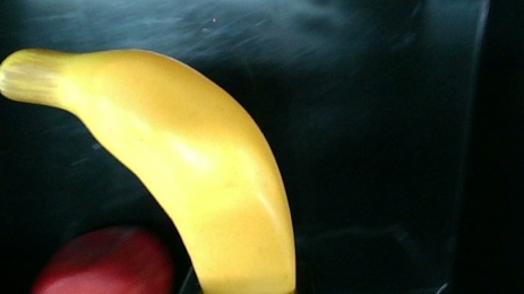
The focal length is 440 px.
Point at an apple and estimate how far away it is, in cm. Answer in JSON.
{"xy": [112, 274], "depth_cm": 23.7}
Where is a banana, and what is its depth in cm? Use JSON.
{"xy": [172, 127], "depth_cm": 11.8}
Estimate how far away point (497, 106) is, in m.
0.264
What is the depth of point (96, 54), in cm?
12.7
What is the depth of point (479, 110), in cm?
28.1
